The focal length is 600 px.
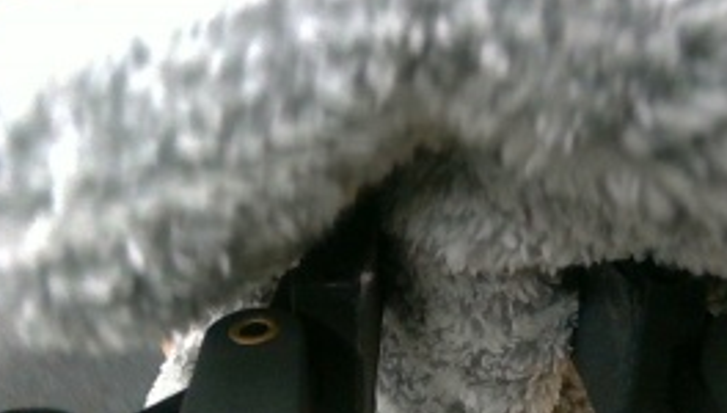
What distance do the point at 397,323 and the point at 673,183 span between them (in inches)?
1.83

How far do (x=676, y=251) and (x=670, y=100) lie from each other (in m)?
0.021

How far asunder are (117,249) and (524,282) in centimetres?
5.4

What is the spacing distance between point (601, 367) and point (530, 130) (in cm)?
3.8

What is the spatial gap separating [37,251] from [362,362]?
0.130 ft

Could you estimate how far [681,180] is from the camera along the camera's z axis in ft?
0.212

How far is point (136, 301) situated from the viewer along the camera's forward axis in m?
0.072

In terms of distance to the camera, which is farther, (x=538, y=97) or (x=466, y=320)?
(x=466, y=320)

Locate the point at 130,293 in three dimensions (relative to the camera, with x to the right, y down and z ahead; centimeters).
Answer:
(-2.7, 1.0, 7.1)

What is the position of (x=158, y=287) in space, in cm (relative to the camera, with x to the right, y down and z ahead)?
(-2.4, 1.0, 7.2)

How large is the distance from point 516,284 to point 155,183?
0.166ft

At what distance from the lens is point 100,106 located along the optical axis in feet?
0.227

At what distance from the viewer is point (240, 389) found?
0.208ft

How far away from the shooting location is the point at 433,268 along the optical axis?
87mm

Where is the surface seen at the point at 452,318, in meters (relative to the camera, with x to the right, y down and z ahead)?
(0.014, 0.017, 0.090)

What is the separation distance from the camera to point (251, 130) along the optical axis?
66 millimetres

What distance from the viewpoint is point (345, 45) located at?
62 mm

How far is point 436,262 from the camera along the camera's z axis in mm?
86

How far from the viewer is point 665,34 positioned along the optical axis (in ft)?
0.195

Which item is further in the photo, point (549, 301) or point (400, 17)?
point (549, 301)

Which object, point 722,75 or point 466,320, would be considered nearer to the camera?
point 722,75
